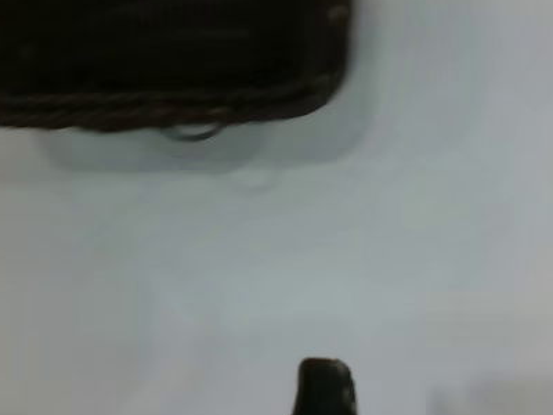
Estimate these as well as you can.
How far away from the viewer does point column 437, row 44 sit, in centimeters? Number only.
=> 46.1
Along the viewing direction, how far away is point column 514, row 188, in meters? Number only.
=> 0.443
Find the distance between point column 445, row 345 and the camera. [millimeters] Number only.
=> 438
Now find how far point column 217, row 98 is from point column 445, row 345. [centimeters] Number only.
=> 17.2
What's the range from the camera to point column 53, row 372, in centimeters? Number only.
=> 47.1
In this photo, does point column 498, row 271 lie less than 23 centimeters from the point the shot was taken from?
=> no
